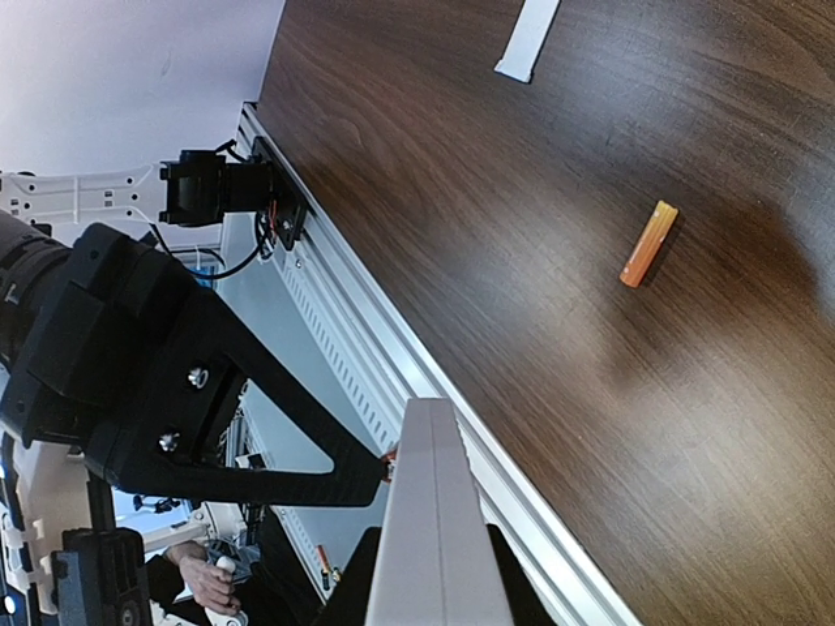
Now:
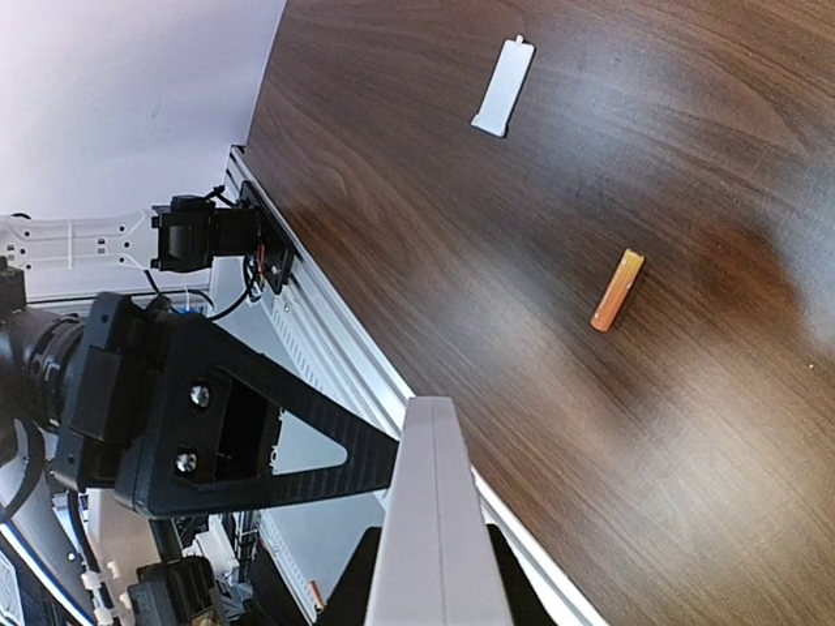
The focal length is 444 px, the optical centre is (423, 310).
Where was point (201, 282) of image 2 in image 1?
[212, 241]
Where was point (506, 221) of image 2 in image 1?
[531, 169]
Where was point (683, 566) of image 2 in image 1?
[705, 543]
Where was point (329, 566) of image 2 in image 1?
[336, 530]
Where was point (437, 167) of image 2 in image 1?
[458, 115]
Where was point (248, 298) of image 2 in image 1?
[259, 255]
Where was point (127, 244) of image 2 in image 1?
[134, 196]
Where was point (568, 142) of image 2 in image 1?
[597, 89]
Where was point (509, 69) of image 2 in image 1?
[535, 14]
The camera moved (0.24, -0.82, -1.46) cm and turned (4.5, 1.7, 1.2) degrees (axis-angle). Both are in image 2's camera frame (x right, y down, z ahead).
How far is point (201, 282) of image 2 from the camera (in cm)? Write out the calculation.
Match in image 1: (212, 241)
Lens distortion: too large to triangulate
Depth by eye ≈ 75.3 cm
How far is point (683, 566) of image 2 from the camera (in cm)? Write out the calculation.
Match in image 1: (705, 543)
Lens distortion: too large to triangulate
Depth by eye ≈ 18.3 cm
